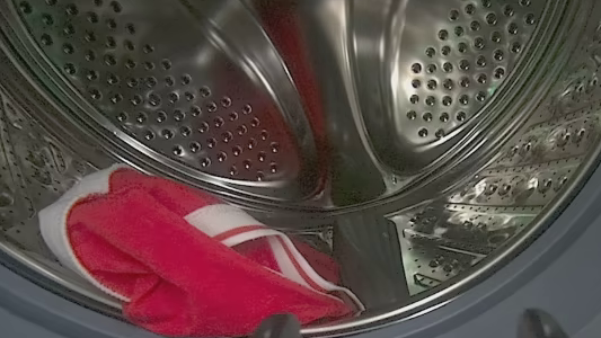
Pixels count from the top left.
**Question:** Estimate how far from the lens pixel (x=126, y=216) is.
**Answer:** 10.1 in.

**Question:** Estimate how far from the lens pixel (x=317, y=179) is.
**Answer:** 20.5 in.

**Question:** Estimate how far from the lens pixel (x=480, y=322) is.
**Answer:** 8.9 in.

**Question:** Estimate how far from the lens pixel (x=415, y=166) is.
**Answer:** 20.3 in.

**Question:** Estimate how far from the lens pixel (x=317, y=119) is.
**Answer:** 19.8 in.

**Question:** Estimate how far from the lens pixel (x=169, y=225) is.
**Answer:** 10.2 in.

